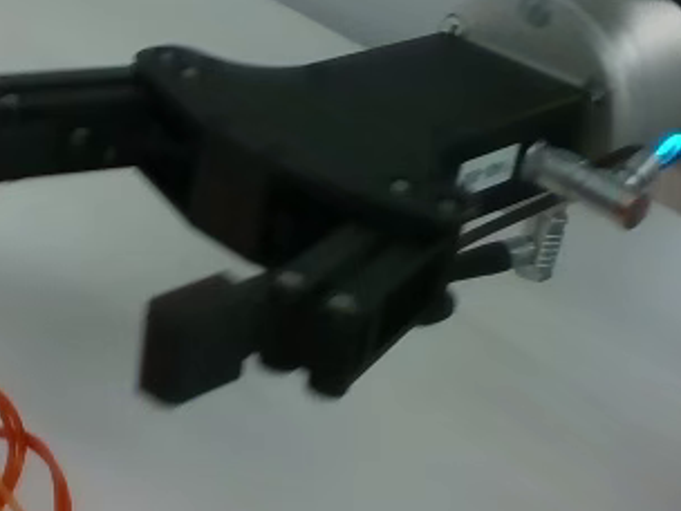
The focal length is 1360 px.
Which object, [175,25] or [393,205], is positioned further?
[175,25]

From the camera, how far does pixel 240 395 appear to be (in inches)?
17.48

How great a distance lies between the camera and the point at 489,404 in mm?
516

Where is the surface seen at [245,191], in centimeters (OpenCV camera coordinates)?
(-1.9, -1.3, 27.4)

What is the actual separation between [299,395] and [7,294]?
0.103m

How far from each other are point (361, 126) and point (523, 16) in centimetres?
7.0

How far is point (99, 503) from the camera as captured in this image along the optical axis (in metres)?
0.368

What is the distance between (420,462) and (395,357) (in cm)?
6.2

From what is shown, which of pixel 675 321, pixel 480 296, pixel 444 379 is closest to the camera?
pixel 444 379

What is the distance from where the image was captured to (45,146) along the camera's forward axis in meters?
0.293

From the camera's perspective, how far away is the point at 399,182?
26.6cm

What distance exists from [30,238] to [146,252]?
0.048m

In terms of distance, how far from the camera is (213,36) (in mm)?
720

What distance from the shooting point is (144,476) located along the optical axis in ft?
1.270

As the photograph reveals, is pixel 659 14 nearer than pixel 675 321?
Yes

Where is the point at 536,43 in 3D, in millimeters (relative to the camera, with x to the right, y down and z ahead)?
(46, -50, 329)

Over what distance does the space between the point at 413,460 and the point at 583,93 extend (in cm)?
17.8

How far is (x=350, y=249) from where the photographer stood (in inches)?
10.01

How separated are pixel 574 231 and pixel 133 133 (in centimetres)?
44.1

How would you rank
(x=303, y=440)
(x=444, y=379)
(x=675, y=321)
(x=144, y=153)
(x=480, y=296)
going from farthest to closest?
(x=675, y=321) > (x=480, y=296) > (x=444, y=379) > (x=303, y=440) > (x=144, y=153)

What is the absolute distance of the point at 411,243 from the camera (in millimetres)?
261

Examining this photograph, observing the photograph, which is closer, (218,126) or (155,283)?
(218,126)

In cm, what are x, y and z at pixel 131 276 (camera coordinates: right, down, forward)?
(-7.3, 0.8, 47.5)
